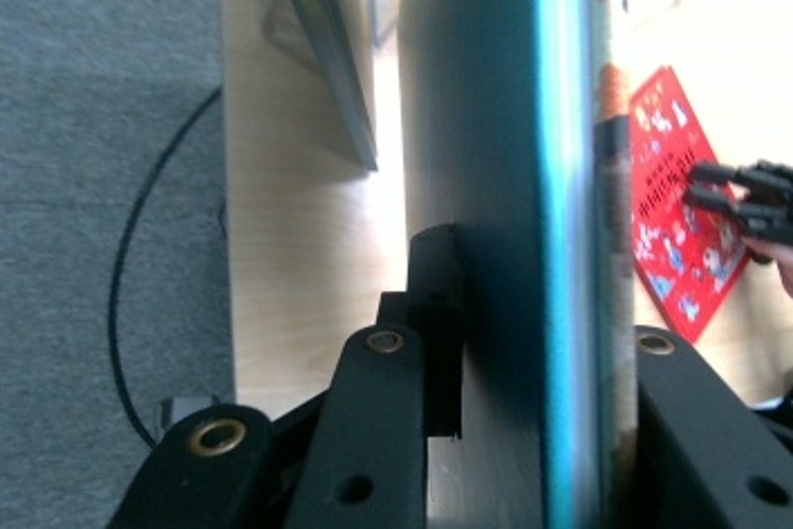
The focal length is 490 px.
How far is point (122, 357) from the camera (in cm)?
81.6
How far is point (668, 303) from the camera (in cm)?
49.6
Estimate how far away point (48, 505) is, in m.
0.765
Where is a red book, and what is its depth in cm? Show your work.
Pixel: (691, 256)
Edge pixels: (634, 92), (710, 316)
Span in pixels = √((710 - 634)² + (316 - 92)²) = 237 px
True span ≈ 25.5 cm
Distance = focal length · true span / span in pixels = 490 · 25.5 / 237 = 52.7 cm
